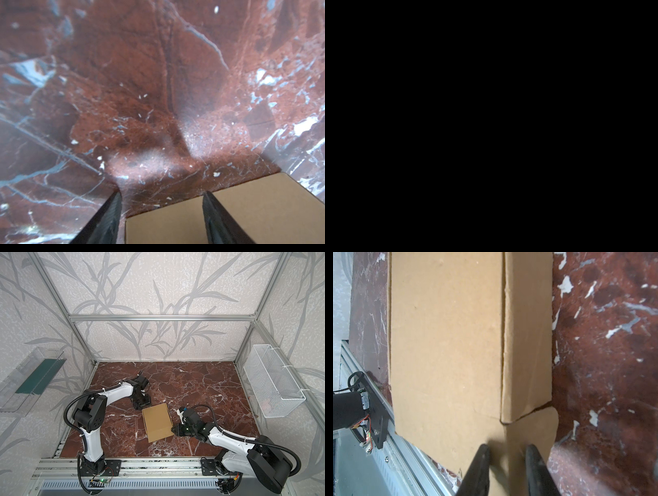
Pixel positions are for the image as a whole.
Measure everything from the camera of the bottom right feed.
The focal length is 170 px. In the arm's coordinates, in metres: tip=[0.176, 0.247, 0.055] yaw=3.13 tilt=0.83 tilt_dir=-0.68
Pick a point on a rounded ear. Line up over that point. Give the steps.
Rounded ear: at (534, 429)
Spot straight below the gripper: (502, 452)
Gap right in the image ≈ 0.011 m
Gap up in the image ≈ 0.009 m
Image right, in the arm's axes = (cos(yaw), sin(yaw)) = (cos(3.13), sin(3.13)) = (-1.000, 0.012)
Image up, in the arm's axes = (-sin(yaw), cos(yaw)) = (-0.012, -1.000)
Move = gap right × image right + gap up × image up = 0.011 × (-1.000, 0.012) + 0.009 × (-0.012, -1.000) = (-0.011, -0.009) m
Goal = tip + move = (0.176, 0.247) + (-0.011, -0.009) = (0.165, 0.238) m
Distance to move = √((-0.011)² + (-0.009)²) = 0.014 m
Lined up before the move (within 0.02 m)? 0.014 < 0.02, so yes
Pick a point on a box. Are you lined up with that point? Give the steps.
Box: at (445, 317)
Spot straight below the gripper: (502, 452)
Gap right in the image ≈ -0.040 m
Gap up in the image ≈ 0.072 m
Image right, in the arm's axes = (cos(yaw), sin(yaw)) = (cos(3.13), sin(3.13)) = (-1.000, 0.012)
Image up, in the arm's axes = (-sin(yaw), cos(yaw)) = (-0.012, -1.000)
Move = gap right × image right + gap up × image up = -0.040 × (-1.000, 0.012) + 0.072 × (-0.012, -1.000) = (0.039, -0.072) m
Goal = tip + move = (0.176, 0.247) + (0.039, -0.072) = (0.215, 0.175) m
Distance to move = √(0.039² + (-0.072)²) = 0.082 m
Lined up (within 0.02 m)? 0.082 ≥ 0.02, so no
